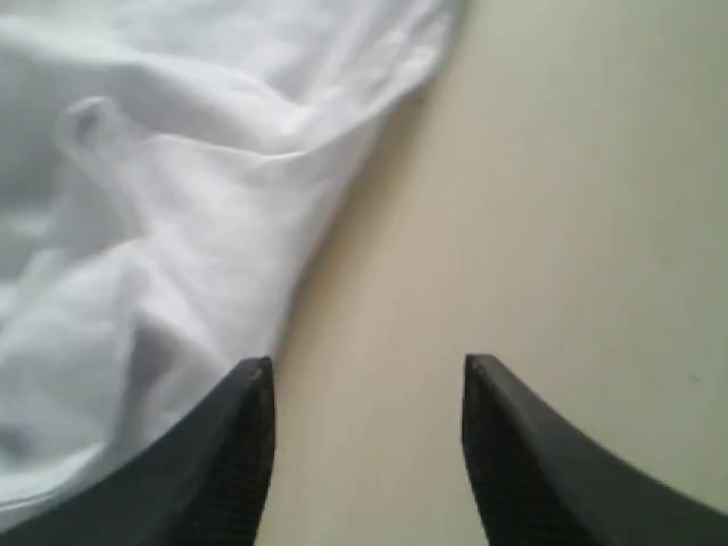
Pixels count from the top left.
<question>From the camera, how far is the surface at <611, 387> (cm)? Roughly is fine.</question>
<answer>Around 20cm.</answer>
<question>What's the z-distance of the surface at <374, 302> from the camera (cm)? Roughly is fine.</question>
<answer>I'd say 22cm.</answer>
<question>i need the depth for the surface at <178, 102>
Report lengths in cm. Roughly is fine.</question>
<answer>I'd estimate 21cm.</answer>
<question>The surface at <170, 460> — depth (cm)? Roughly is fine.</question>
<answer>Somewhere near 8cm.</answer>
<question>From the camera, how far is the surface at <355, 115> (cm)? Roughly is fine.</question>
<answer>Roughly 22cm from the viewpoint.</answer>
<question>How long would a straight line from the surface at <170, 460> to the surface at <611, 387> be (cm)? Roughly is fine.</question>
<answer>The distance is about 17cm.</answer>
